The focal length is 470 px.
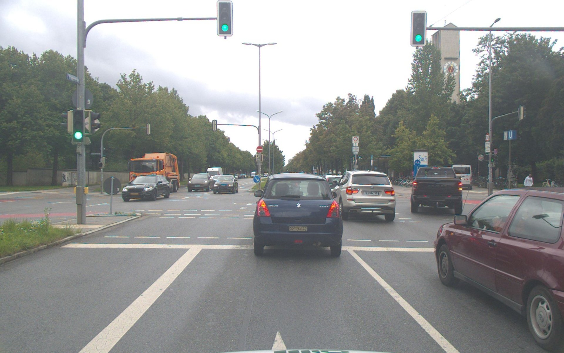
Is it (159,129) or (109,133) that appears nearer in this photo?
(109,133)

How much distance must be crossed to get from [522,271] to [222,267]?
4.68 meters

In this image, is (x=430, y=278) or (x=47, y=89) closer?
(x=430, y=278)

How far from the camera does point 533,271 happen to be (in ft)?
15.0

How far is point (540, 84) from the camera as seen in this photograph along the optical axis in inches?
1886

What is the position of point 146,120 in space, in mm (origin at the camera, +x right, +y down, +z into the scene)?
(-15629, -5665, 53004)

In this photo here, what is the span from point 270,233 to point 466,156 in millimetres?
61667

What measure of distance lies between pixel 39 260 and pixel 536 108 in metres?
50.6

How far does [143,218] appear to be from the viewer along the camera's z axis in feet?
51.5

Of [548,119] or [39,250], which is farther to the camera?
[548,119]

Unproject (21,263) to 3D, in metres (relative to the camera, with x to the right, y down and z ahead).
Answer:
(-4.51, 1.45, 8.06)

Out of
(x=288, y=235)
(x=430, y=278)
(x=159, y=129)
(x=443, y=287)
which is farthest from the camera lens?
(x=159, y=129)

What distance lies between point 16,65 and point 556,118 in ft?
178

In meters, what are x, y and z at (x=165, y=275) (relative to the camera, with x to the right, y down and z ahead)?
(-1.80, 1.45, 7.08)

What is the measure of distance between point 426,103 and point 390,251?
67175 millimetres

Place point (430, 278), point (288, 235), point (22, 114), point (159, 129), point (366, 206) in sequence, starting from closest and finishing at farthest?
1. point (430, 278)
2. point (288, 235)
3. point (366, 206)
4. point (22, 114)
5. point (159, 129)

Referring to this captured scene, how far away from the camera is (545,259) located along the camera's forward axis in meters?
4.41

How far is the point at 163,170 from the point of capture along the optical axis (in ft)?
129

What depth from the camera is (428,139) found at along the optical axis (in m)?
48.9

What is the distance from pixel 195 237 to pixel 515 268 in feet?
25.8

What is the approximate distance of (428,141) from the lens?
4873 centimetres

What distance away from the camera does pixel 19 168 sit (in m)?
55.4

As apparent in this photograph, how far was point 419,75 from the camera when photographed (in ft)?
246
